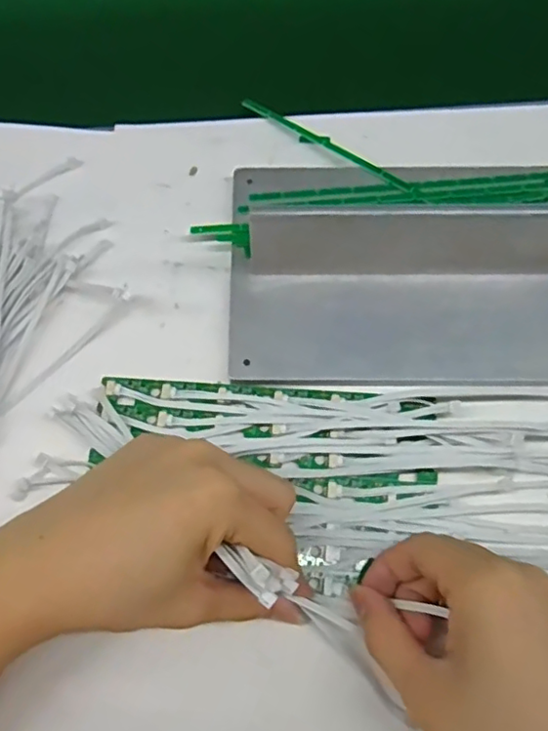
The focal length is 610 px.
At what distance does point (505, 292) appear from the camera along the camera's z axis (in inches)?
14.03

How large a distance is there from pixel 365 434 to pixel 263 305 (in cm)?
9.3

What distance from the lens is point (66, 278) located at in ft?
1.184

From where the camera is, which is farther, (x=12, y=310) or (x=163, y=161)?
(x=163, y=161)

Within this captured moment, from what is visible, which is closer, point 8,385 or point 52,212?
point 8,385

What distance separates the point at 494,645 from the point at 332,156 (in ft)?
0.988

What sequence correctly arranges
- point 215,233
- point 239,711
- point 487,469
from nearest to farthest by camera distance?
point 239,711, point 487,469, point 215,233

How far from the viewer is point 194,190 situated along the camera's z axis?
39.8 cm

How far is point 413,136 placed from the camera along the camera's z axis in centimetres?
40.8

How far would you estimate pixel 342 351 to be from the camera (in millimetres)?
347

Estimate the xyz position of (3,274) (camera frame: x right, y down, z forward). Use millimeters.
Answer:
(-159, -53, 359)

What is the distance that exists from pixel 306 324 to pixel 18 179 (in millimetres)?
204

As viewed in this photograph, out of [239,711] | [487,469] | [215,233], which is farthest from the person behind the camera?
[215,233]

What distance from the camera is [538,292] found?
356mm

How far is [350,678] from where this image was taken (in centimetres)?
28.6

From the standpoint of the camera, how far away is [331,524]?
1.016 ft

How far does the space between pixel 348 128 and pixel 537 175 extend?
0.399 feet

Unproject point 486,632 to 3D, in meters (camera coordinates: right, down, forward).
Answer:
(0.079, 0.100, 0.225)

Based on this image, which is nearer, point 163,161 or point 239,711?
point 239,711

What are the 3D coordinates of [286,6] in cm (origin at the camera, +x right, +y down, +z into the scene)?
(1.5, -44.6, 79.6)

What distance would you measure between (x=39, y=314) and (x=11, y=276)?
1.11 inches

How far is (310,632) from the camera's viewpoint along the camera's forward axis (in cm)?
29.4

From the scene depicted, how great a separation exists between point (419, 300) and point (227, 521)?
18.4cm
